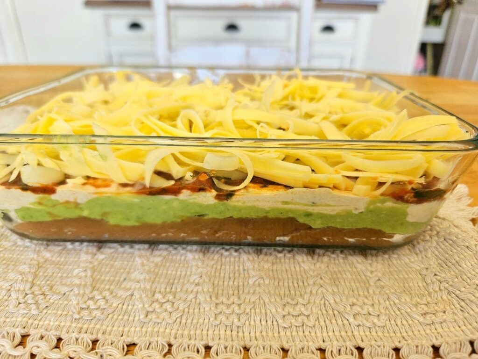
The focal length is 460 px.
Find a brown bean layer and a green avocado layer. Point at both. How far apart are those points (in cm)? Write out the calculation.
Brown bean layer: pixel (208, 231), depth ≈ 21.7 cm
Green avocado layer: pixel (186, 208), depth ≈ 21.0 cm
Difference in the image plane ≈ 1.4 cm
Depth difference = 21.7 - 21.0 = 0.7 cm
Straight-line distance = sqrt(difference in the image plane^2 + depth difference^2) = sqrt(1.4^2 + 0.7^2) = 1.6 cm
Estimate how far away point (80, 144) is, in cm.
20.1
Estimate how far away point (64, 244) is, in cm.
22.5
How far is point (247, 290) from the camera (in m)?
0.197
